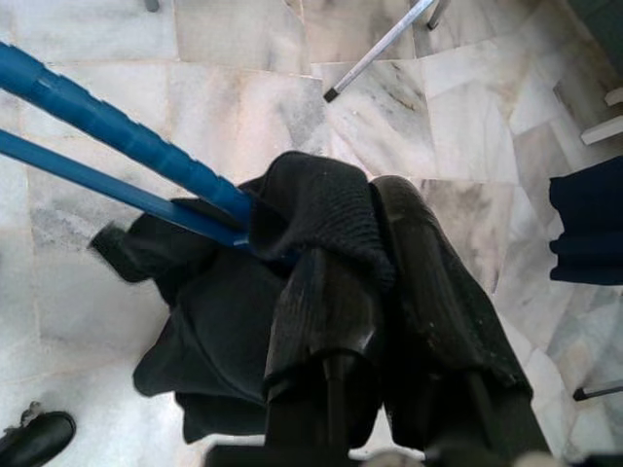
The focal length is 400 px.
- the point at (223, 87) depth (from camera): 0.84 metres.
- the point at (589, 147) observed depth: 1.30 metres.
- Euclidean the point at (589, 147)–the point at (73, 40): 1.48 metres.
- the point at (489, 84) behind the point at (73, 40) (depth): 0.42 metres.
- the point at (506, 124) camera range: 1.17 metres.
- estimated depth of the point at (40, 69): 0.09 metres.
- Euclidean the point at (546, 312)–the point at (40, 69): 1.27 metres.
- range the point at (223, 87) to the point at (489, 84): 0.80 metres.
